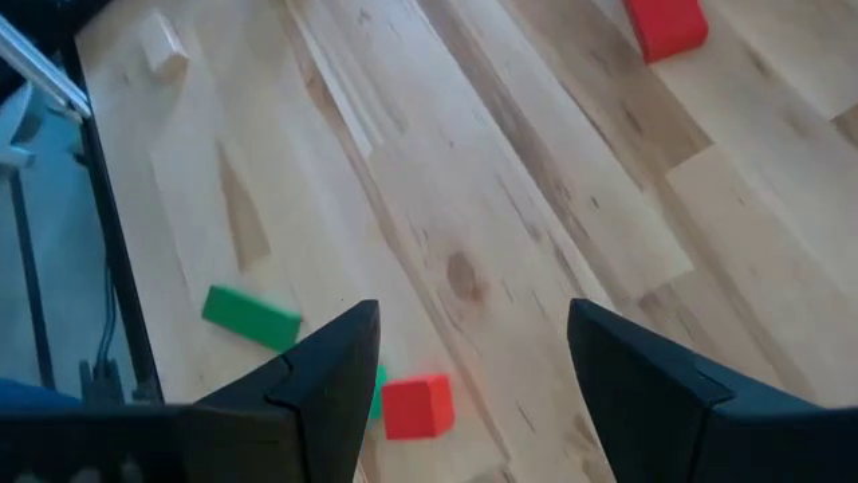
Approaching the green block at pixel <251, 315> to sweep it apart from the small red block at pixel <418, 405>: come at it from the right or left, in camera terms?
Right
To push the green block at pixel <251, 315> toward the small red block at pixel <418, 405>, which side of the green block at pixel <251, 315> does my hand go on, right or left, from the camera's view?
Left
